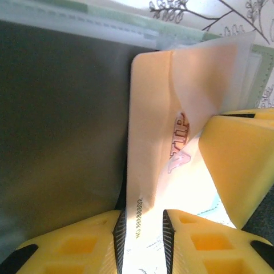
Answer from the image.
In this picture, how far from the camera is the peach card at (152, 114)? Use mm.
Approximately 78 mm.

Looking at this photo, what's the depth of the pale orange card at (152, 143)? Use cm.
Approximately 8.3 cm.

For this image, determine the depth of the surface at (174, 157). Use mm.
Approximately 95 mm.

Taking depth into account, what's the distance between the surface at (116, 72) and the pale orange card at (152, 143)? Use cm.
Approximately 2.9 cm.

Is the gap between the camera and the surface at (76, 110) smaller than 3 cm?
No.

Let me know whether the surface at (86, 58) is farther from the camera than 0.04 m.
Yes.

